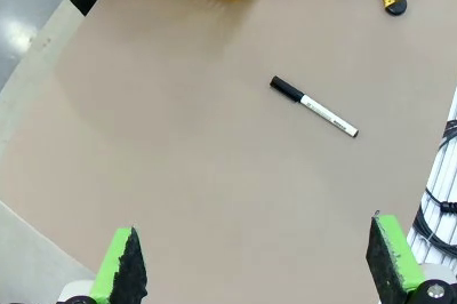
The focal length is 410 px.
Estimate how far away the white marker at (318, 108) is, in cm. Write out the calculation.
Real size: about 13.5 cm
Endpoints: (272, 80), (357, 133)
Apparent size = sqrt((357 - 272)^2 + (133 - 80)^2) = 100 px
Distance = focal length * real size / apparent size = 410 * 13.5 / 100 = 55.4 cm
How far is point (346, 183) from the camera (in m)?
0.502
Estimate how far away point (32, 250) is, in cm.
142.6
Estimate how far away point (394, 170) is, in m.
0.498
